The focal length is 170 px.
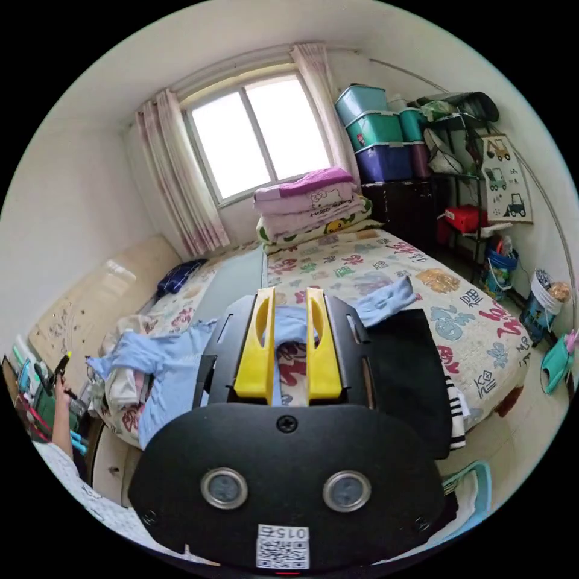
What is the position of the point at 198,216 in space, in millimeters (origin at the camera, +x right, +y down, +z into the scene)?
(-1115, -948, 1792)

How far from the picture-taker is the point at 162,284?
5.278 ft

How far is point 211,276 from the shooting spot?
1575 millimetres

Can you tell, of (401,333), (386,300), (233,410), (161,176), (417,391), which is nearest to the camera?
(233,410)

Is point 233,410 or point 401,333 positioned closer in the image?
point 233,410

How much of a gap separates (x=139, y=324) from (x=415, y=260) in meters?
1.963

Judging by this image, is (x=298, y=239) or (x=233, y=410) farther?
(x=298, y=239)

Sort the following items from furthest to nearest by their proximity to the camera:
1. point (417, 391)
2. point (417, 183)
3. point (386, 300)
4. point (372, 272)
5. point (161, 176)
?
point (161, 176), point (417, 183), point (372, 272), point (386, 300), point (417, 391)

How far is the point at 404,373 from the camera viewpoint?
1.065ft

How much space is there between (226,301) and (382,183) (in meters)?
1.649

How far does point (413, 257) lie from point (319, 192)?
83.1 centimetres

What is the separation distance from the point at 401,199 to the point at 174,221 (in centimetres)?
262.0

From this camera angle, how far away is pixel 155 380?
2.036 ft

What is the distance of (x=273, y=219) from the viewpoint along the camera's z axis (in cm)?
132.7

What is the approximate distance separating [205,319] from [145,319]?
688 millimetres

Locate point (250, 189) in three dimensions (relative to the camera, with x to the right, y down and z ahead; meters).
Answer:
(-0.504, -1.371, 1.963)

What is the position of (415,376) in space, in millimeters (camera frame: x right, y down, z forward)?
(298, 195, 305)

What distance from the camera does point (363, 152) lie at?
1.252 m

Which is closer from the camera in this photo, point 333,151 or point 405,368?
point 405,368

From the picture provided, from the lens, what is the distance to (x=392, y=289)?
1.742ft

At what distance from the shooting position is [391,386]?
0.314m

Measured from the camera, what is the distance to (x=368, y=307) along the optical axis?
53.9 centimetres

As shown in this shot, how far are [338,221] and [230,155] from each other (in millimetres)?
1753
